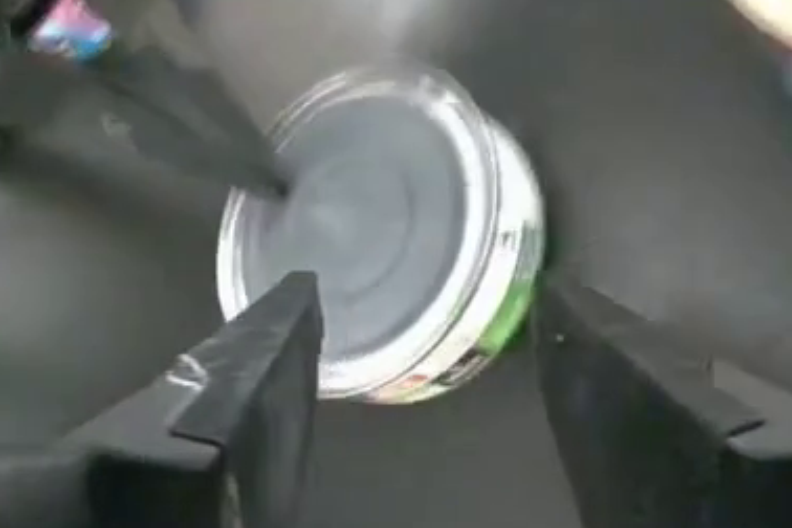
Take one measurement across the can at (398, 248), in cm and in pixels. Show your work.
Real span ≈ 8.3 cm
Opposite edges: (275, 147), (509, 339)
Apparent span = √((509 - 275)² + (339 - 147)²) = 303 px
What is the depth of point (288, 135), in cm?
19.5
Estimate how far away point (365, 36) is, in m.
0.246
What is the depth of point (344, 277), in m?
0.169
